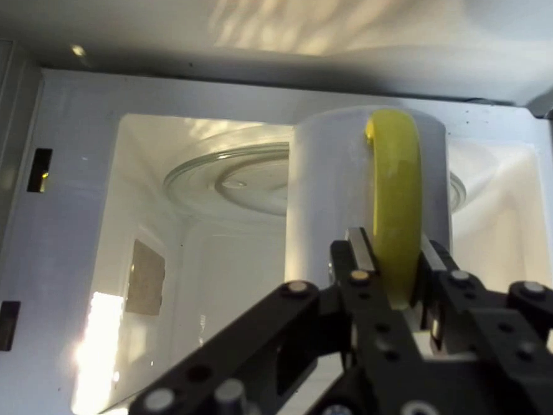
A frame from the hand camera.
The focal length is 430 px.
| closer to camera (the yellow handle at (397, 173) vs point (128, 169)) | the yellow handle at (397, 173) |
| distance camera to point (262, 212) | 466 mm |
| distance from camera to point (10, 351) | 240 mm |
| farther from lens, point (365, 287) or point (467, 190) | point (467, 190) |
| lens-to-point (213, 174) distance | 357 mm |
